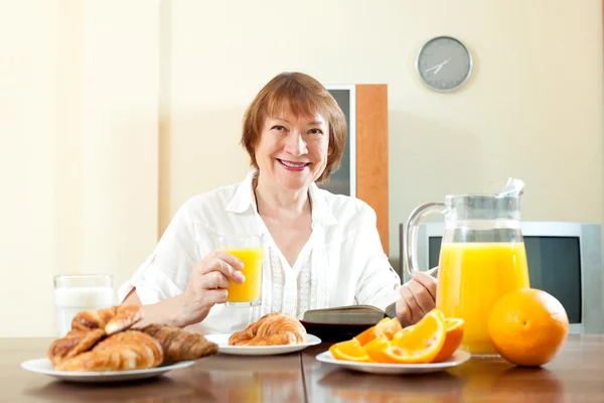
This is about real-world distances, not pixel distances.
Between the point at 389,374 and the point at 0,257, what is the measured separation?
10.9 feet

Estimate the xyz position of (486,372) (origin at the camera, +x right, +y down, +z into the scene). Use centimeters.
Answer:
(25, 23, 104)

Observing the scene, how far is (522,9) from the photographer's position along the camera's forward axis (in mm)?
4094

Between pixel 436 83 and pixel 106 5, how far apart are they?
5.77ft

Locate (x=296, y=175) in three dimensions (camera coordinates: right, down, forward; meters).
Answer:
(-0.02, -0.07, 2.20)

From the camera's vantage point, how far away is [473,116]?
13.3 ft

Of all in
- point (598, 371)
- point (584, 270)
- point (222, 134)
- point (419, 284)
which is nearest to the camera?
point (598, 371)

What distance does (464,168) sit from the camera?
402 cm

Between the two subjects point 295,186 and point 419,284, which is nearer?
point 419,284

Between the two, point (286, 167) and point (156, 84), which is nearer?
point (286, 167)

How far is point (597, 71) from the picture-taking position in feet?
13.4

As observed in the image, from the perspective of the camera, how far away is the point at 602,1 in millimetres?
4090

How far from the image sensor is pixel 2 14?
12.9ft

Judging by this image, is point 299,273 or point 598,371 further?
point 299,273

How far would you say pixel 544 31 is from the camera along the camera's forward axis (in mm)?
4102

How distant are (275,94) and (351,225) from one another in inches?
18.0

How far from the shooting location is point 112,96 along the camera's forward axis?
3938 millimetres

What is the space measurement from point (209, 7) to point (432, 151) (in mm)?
1401

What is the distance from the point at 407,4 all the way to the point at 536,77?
2.60 ft

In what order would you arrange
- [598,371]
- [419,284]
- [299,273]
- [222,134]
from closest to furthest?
[598,371], [419,284], [299,273], [222,134]

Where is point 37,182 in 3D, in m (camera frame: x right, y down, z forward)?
(-1.35, -0.10, 3.91)

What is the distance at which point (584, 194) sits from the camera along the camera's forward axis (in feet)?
13.3

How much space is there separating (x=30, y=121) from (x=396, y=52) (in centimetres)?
193
